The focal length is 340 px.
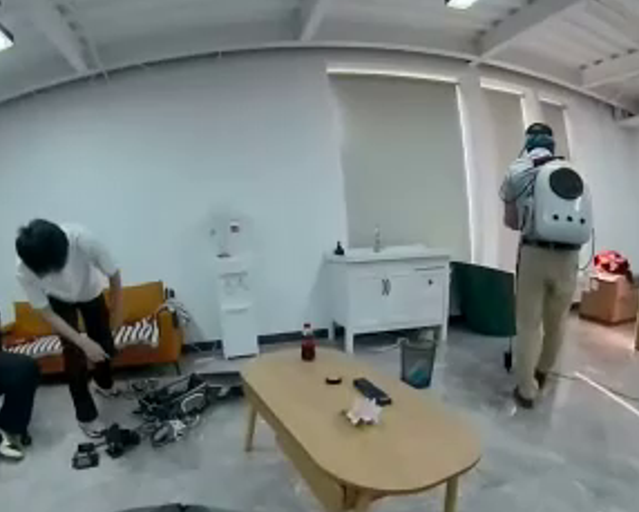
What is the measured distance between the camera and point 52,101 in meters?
2.464

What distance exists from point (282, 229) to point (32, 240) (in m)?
2.296

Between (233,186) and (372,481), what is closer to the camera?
(372,481)

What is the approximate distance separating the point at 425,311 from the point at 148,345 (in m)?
2.358

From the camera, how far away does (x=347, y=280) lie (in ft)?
9.347

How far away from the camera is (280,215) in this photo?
316.1 cm

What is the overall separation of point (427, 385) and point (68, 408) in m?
2.475

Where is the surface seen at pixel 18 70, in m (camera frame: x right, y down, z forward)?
(-2.481, -1.937, 2.228)

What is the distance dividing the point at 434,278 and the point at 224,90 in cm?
245.7

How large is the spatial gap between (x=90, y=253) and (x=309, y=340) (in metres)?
1.179

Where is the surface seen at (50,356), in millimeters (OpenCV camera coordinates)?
(-2031, 707, 1946)

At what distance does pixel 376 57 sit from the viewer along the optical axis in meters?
3.524

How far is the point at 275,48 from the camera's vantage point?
10.318ft

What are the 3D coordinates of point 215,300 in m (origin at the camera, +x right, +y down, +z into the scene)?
(-0.927, 0.390, 2.979)

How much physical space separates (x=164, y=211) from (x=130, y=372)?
57.46 inches

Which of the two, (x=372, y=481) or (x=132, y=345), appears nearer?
(x=372, y=481)

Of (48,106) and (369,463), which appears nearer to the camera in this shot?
(369,463)

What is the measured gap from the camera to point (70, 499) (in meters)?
0.888

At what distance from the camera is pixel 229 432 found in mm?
1562

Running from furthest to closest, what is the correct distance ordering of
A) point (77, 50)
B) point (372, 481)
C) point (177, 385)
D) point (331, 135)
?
1. point (331, 135)
2. point (77, 50)
3. point (177, 385)
4. point (372, 481)

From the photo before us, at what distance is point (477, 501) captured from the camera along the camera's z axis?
113.7 cm

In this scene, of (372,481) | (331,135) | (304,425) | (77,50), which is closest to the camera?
(372,481)

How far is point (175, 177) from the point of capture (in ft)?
9.358
